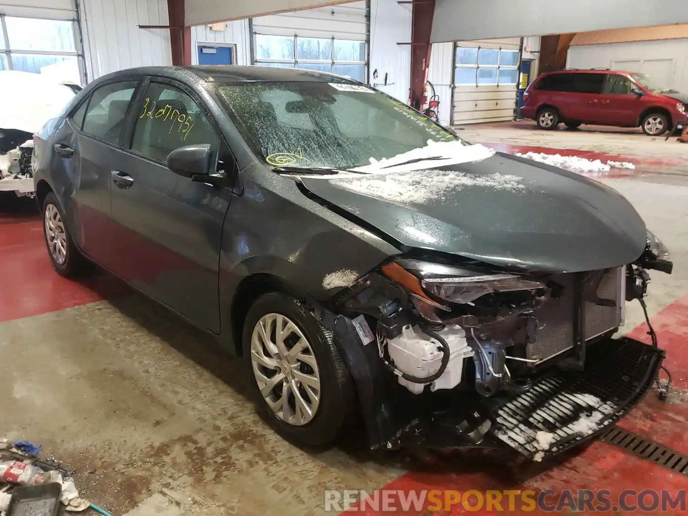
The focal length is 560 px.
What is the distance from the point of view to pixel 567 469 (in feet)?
7.25

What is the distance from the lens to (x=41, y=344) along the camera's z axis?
10.5ft

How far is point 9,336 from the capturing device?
3.29 m

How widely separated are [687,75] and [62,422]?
19.5 meters

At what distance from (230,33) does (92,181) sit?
10657mm

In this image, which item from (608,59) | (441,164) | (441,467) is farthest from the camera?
(608,59)

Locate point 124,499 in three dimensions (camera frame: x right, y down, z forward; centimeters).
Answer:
(-80, 88, 201)

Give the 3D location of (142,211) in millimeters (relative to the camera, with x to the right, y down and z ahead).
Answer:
(-1028, -238, 2828)

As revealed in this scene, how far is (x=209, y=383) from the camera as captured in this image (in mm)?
2811

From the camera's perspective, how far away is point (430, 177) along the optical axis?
237 centimetres

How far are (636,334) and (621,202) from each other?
1.22m

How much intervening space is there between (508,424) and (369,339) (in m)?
0.58

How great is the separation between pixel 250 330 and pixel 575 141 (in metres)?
12.3

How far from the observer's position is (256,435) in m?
2.39

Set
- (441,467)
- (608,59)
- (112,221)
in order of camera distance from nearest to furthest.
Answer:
1. (441,467)
2. (112,221)
3. (608,59)

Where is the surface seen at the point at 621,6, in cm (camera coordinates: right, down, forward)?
(522, -473, 1055)

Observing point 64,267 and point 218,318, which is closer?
point 218,318

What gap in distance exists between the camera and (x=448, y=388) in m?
1.94

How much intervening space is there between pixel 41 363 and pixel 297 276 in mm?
1822

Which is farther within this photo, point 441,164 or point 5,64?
point 5,64

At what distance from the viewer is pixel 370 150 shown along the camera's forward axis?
2.63 m

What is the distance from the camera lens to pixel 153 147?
9.26 feet

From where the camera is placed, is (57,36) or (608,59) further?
(608,59)
